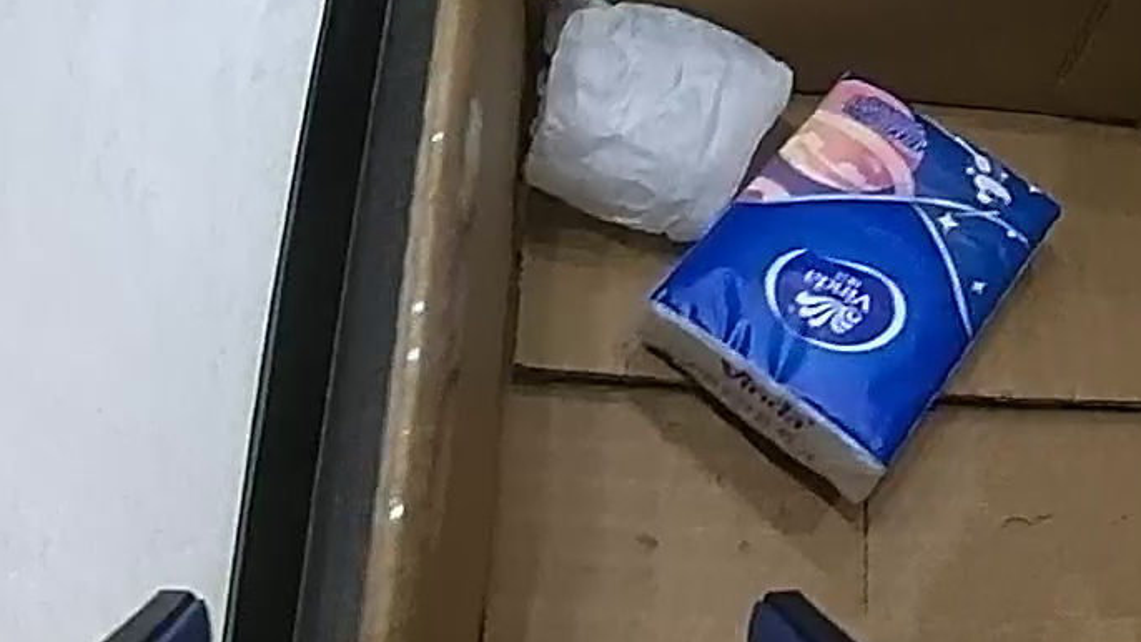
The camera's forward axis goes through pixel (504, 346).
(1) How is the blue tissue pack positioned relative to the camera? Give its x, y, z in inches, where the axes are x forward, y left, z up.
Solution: (8.2, -2.5, 0.2)
